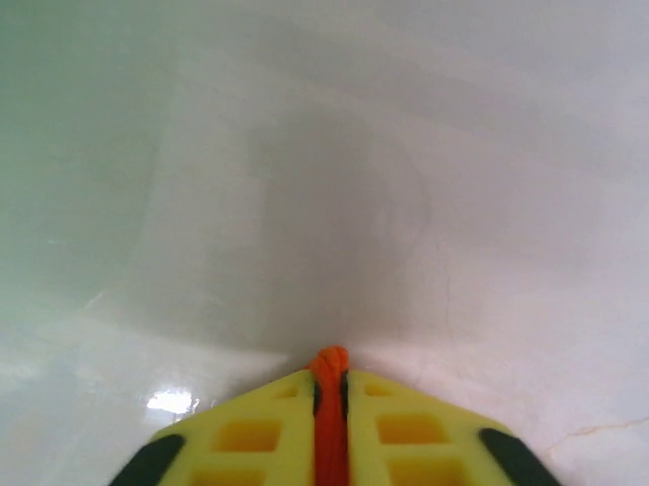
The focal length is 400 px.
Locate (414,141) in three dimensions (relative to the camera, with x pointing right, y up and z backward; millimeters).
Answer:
(21, 24, -94)

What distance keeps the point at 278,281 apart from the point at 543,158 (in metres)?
0.071

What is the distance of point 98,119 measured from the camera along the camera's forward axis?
0.090 m

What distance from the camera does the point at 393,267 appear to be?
0.100m

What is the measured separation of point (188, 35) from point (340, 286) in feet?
0.220

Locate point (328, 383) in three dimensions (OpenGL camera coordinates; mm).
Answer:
(1, -32, -90)

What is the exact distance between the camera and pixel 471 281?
102 mm

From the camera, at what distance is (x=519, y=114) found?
93 millimetres

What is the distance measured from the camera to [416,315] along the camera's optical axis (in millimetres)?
103

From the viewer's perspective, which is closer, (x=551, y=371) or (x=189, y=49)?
(x=189, y=49)

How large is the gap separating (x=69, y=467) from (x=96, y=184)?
0.079 metres

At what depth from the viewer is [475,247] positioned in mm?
100

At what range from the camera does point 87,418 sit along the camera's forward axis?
10.5cm

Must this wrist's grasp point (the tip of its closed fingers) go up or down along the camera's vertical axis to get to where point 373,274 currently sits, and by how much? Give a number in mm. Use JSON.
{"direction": "up", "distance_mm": 27}

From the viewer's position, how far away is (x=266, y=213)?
96 mm

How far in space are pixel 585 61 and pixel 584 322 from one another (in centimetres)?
6.6

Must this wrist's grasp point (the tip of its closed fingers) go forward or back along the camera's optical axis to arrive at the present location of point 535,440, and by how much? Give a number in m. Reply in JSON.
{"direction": "forward", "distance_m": 0.020}

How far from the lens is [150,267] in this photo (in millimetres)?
97

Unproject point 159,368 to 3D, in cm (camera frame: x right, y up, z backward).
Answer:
(-4.3, -3.3, -10.3)

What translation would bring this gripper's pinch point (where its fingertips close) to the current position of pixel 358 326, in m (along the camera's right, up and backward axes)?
(0.007, 0.013, -0.009)

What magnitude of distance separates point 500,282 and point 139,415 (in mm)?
101

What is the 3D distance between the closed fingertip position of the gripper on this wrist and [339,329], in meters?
0.016
